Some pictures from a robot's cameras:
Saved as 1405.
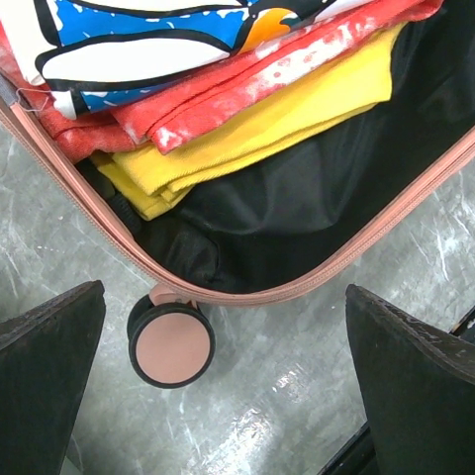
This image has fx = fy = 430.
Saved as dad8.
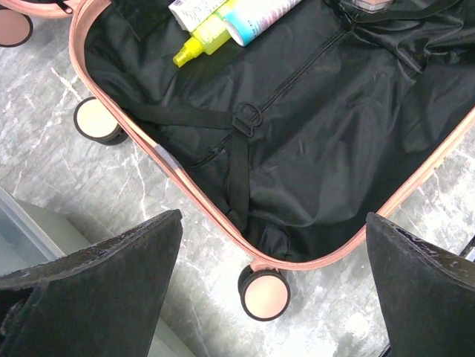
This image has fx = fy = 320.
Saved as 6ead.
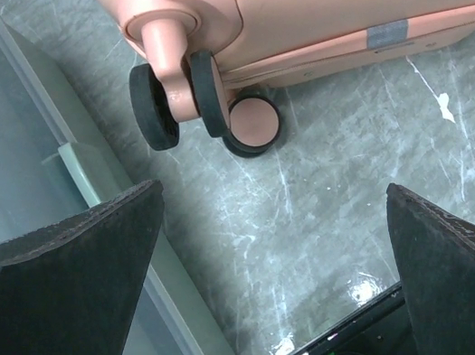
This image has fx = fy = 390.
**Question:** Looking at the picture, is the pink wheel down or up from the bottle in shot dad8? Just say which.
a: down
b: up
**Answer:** a

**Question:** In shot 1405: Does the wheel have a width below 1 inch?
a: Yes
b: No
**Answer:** b

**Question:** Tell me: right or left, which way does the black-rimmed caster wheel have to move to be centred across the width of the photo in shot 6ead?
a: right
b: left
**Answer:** a

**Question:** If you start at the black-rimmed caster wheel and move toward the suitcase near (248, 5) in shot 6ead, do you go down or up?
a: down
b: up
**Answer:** b

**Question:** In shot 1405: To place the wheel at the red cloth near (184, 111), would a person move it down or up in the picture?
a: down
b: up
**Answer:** b

